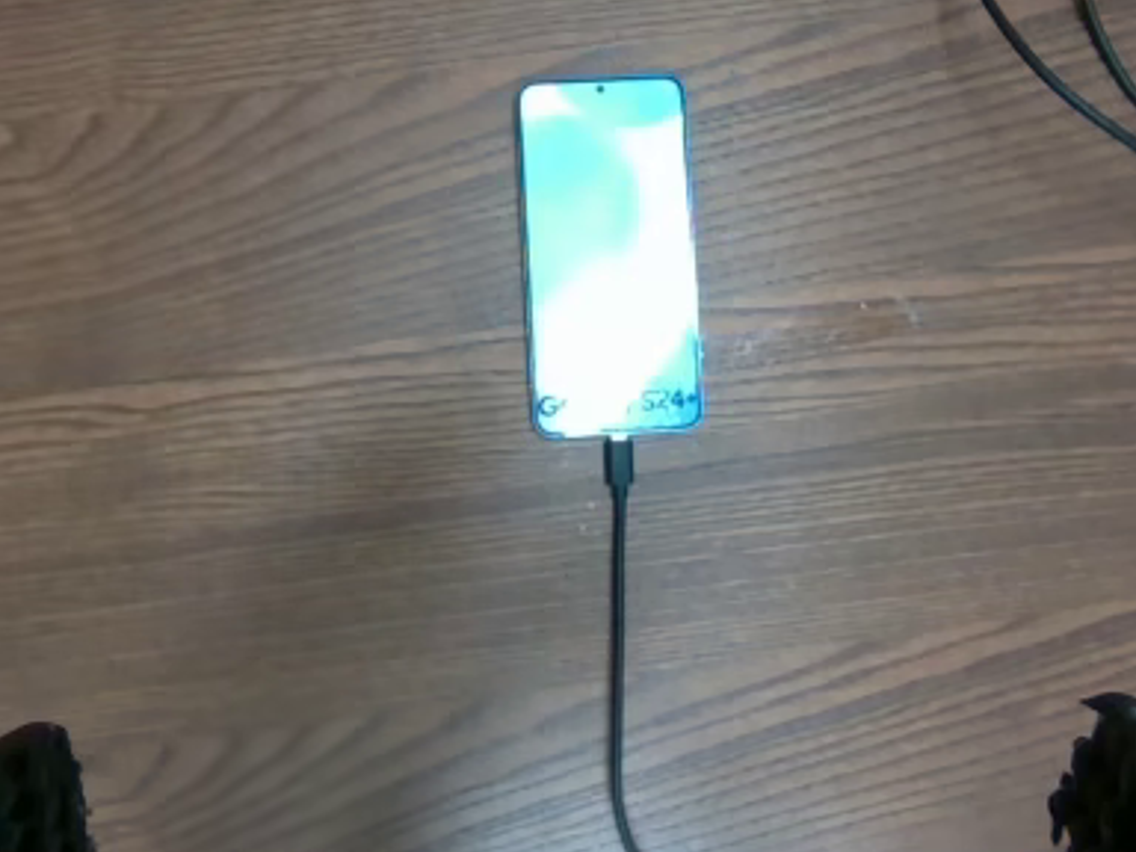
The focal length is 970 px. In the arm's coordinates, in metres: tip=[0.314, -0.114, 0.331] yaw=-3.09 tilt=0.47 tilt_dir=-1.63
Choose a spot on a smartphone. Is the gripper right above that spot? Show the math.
Smartphone: at (613, 306)
Spot straight below the gripper: (500, 521)
Gap right in the image ≈ 0.048 m
Gap up in the image ≈ 0.096 m
Image right, in the arm's axes = (cos(yaw), sin(yaw)) = (cos(-3.09), sin(-3.09)) = (-0.999, -0.052)
Image up, in the arm's axes = (-sin(yaw), cos(yaw)) = (0.052, -0.999)
Move = gap right · image right + gap up · image up = 0.048 · (-0.999, -0.052) + 0.096 · (0.052, -0.999) = (-0.043, -0.098) m
New position = tip + move = (0.314, -0.114) + (-0.043, -0.098) = (0.271, -0.212) m
Distance to move = √((-0.043)² + (-0.098)²) = 0.107 m
Lined up (within 0.02 m)? 0.107 ≥ 0.02, so no
